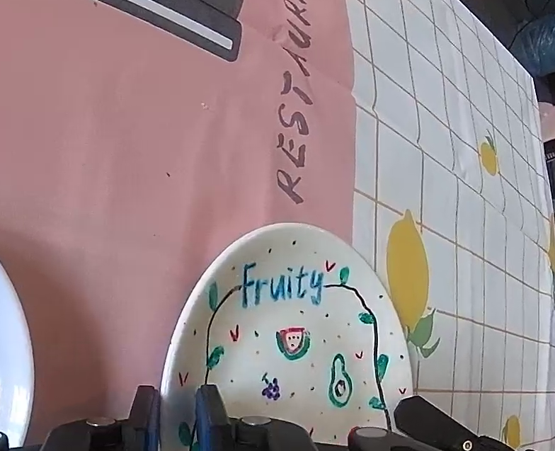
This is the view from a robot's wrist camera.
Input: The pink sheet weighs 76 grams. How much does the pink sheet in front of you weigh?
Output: 76 grams
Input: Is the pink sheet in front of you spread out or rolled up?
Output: Spread out
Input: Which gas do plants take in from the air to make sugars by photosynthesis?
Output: Carbon dioxide
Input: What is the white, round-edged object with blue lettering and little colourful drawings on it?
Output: It is a plate decorated with drawings.
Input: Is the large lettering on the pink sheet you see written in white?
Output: No, it's dark
Input: For my depth test, please say which of the spot at pixel (462, 197) and the tablecloth at (38, 98) is the farther object. Answer in a sentence.
Output: The spot at pixel (462, 197), it's more distant.
